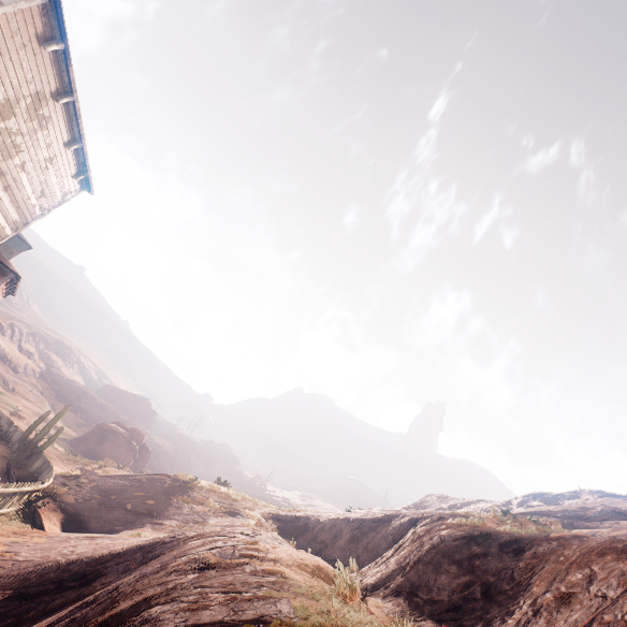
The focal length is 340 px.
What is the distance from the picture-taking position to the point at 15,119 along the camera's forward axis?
1080 cm

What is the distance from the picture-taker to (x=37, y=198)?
13.8m

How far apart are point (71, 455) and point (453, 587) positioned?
107ft

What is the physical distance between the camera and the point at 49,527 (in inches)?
503

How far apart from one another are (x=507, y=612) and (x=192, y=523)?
14.0m

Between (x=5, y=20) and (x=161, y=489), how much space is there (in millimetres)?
19007

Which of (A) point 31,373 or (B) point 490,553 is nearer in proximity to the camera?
(B) point 490,553

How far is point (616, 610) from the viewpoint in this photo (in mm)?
4118

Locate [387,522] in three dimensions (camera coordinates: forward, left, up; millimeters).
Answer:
(14943, -3313, -9307)

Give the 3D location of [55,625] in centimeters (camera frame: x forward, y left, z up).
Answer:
(408, 303, -368)

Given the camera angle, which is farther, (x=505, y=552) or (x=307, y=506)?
(x=307, y=506)

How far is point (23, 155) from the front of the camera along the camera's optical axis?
1188cm

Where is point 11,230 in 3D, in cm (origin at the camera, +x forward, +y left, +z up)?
(1390, 1171, 321)

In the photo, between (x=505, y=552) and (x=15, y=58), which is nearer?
(x=505, y=552)

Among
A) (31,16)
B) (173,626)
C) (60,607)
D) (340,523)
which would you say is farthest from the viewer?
(340,523)

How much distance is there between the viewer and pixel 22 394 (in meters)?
46.6

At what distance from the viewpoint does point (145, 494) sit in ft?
57.2

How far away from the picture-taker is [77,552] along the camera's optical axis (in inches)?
309

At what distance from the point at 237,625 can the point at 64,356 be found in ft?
281

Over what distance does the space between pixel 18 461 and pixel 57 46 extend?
18.4 metres

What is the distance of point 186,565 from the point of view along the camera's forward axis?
424 centimetres

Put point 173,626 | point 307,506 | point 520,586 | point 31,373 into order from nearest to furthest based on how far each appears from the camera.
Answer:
point 173,626, point 520,586, point 31,373, point 307,506

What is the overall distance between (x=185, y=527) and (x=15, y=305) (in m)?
82.9
